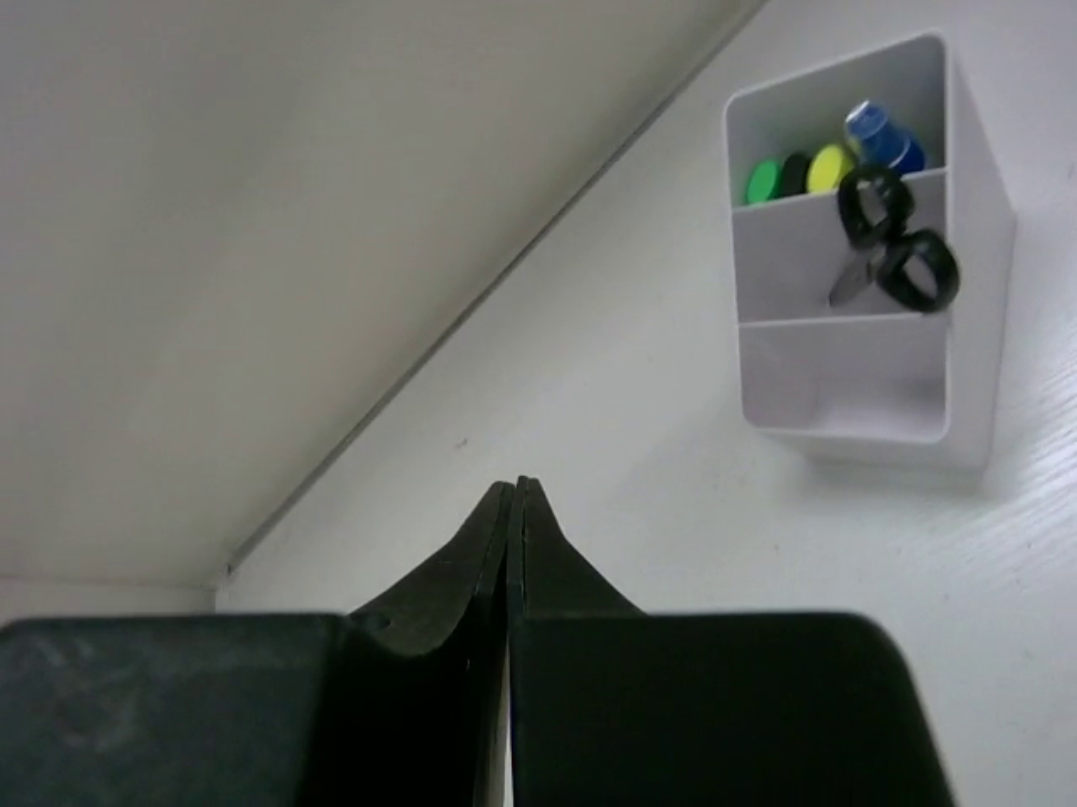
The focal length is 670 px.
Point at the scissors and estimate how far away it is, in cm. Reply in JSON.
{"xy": [884, 244], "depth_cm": 26.2}
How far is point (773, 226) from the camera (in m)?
0.311
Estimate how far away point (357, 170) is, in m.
0.530
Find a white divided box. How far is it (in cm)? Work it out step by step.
Pixel: (869, 379)
Edge pixels: (735, 265), (1012, 247)
Size in pixels = sqrt((1012 - 735)^2 + (265 - 247)^2) = 278 px
Real size ≈ 13.4 cm
Distance = focal length * real size / size in pixels = 670 * 13.4 / 278 = 32.3 cm
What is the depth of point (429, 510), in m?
0.612
